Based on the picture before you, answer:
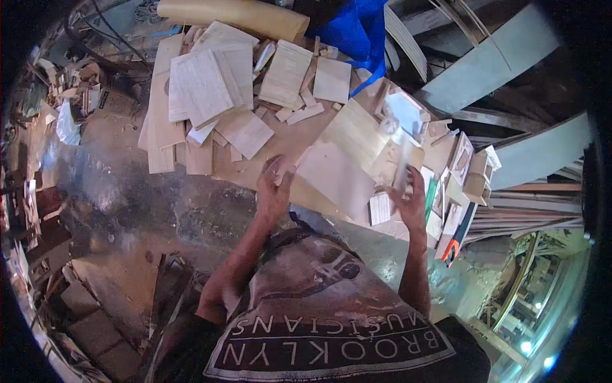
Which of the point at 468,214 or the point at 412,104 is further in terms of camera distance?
the point at 468,214

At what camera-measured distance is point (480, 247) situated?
75.02 inches

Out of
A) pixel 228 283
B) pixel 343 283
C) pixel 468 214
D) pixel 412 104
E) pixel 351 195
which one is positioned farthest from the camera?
pixel 468 214

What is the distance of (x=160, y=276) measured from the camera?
1267mm

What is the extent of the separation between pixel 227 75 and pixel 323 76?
0.919ft

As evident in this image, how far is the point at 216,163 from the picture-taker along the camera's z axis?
0.52m

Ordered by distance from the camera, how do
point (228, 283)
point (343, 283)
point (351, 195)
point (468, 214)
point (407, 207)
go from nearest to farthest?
point (343, 283)
point (228, 283)
point (407, 207)
point (351, 195)
point (468, 214)

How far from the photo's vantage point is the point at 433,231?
71.4 centimetres

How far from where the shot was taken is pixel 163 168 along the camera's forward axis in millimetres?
472

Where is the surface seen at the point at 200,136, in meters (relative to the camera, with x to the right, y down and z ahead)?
(-0.262, -0.151, 0.459)

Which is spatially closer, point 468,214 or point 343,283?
point 343,283

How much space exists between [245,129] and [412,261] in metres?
0.53

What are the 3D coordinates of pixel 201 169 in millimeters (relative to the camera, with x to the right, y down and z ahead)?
(-273, -68, 496)

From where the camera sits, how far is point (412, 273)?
34.7 centimetres

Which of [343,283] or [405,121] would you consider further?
[405,121]

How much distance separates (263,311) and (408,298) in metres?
0.31

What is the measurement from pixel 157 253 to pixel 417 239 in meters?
1.71

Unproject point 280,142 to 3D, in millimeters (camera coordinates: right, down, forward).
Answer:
(-54, -145, 553)

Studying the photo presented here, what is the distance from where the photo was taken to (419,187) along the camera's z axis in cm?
38.9

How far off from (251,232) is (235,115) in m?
0.31

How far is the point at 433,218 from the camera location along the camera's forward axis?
0.70m

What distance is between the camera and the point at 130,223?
1178 mm

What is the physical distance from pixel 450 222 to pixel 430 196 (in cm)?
23.0
